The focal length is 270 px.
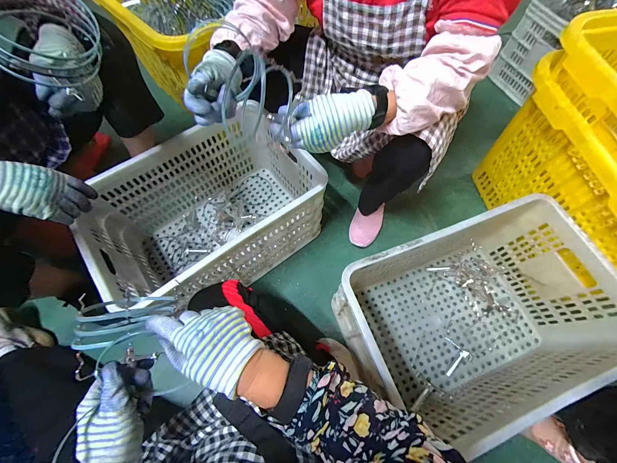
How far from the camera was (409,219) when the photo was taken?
89.1 cm

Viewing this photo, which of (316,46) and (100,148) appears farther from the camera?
(100,148)

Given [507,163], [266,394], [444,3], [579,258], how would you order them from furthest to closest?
[507,163] > [579,258] > [444,3] > [266,394]

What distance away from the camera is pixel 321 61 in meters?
0.679

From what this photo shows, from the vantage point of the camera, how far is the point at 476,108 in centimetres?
123.1

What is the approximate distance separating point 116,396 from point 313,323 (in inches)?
20.57

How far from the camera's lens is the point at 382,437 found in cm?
28.3

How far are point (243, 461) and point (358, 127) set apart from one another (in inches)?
19.34

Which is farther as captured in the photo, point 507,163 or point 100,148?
point 100,148

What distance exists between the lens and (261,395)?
0.977 feet

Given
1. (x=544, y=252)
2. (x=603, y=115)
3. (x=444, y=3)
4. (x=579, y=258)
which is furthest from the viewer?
(x=544, y=252)

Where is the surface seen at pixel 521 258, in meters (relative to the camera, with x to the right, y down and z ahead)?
(0.572, 0.072, 0.730)

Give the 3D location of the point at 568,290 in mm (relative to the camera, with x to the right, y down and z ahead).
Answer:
(612, 138, 638)

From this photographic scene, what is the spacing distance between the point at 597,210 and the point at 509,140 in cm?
28.7

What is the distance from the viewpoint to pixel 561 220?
598 millimetres

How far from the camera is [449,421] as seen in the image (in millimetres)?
536

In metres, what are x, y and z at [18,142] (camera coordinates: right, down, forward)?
(-0.583, -0.179, 0.545)

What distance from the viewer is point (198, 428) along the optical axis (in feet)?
1.398

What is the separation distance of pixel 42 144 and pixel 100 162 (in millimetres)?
413

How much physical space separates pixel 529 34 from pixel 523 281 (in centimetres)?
92.4

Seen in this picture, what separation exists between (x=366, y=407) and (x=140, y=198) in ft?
2.502

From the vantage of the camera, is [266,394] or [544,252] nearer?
[266,394]

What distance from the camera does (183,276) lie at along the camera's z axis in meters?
0.543
